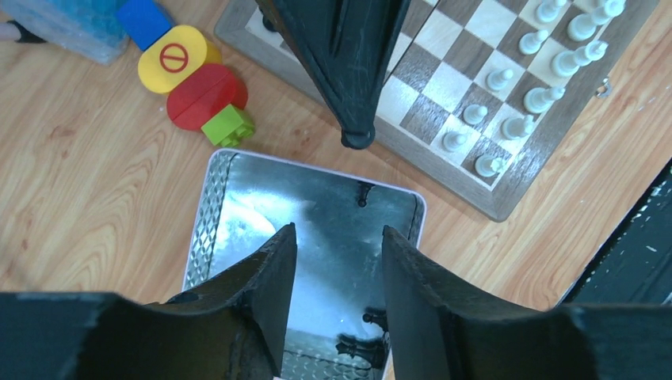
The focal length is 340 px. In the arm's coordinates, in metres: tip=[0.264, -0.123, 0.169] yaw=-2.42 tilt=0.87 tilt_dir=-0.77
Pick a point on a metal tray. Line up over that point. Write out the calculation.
Metal tray: pixel (267, 191)
Spot straight below the gripper: (354, 209)
Offset right in the picture ≈ -0.077 m
Offset up in the picture ≈ 0.013 m
Picture right, in the arm's axes = (cos(yaw), sin(yaw)) = (cos(-2.42), sin(-2.42)) = (-0.751, -0.661)
Picture up, in the arm's axes = (-sin(yaw), cos(yaw)) = (0.661, -0.751)
Move = offset right × picture right + offset up × picture up = -0.077 × (-0.751, -0.661) + 0.013 × (0.661, -0.751) = (0.066, 0.041) m
Goal = tip + move = (0.264, -0.123) + (0.066, 0.041) = (0.330, -0.082) m
Length of the move = √(0.066² + 0.041²) = 0.078 m
Lined up to begin with (within 0.02 m)? 0.078 ≥ 0.02, so no
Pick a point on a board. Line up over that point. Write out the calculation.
Board: pixel (460, 35)
Spot straight below the gripper: (354, 209)
Offset right in the picture ≈ 0.084 m
Offset up in the picture ≈ 0.142 m
Picture right, in the arm's axes = (cos(yaw), sin(yaw)) = (cos(-2.42), sin(-2.42)) = (-0.751, -0.661)
Picture up, in the arm's axes = (-sin(yaw), cos(yaw)) = (0.661, -0.751)
Move = offset right × picture right + offset up × picture up = 0.084 × (-0.751, -0.661) + 0.142 × (0.661, -0.751) = (0.031, -0.162) m
Goal = tip + move = (0.264, -0.123) + (0.031, -0.162) = (0.295, -0.285) m
Length of the move = √(0.031² + (-0.162)²) = 0.165 m
Lined up to begin with (within 0.02 m)? 0.165 ≥ 0.02, so no
